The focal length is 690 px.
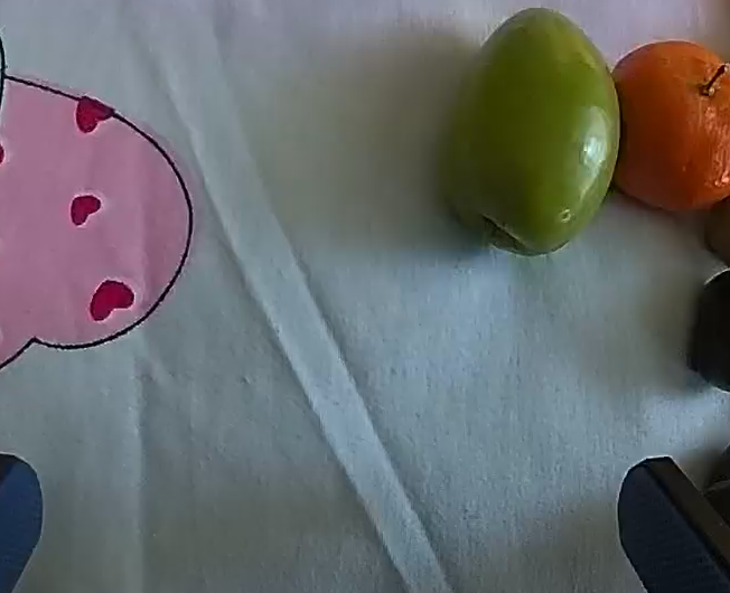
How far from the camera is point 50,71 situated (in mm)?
132

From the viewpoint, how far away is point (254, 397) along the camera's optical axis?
0.423ft

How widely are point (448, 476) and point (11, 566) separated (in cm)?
8.4

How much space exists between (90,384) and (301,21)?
92mm

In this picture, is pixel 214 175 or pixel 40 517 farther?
pixel 214 175

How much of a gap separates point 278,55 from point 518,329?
0.261 ft

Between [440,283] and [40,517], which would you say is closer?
[40,517]

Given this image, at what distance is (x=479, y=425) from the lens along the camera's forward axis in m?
0.14

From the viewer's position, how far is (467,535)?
0.435 feet

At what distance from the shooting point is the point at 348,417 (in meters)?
0.13

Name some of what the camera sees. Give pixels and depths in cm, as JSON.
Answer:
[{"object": "cartoon-printed cloth", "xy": [217, 394], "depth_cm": 12.8}]

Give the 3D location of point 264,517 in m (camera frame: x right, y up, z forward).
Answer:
(-0.019, -0.042, 0.125)

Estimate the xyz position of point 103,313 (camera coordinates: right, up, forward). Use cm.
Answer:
(-5.0, -0.4, 12.6)

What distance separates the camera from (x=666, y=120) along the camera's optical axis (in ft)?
0.44

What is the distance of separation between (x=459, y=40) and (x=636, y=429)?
9.9 centimetres

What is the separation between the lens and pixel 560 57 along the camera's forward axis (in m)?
0.13

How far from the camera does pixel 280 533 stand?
12.5cm
